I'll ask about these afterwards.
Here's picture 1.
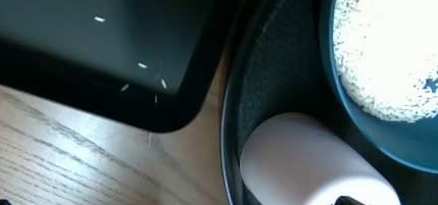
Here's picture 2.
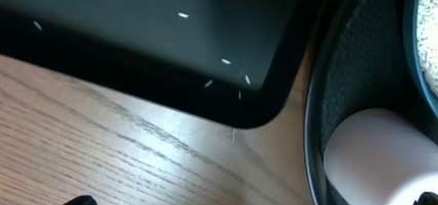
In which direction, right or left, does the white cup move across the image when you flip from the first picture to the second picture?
Right.
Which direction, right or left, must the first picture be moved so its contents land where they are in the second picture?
Right.
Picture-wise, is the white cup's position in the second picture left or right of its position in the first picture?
Right.
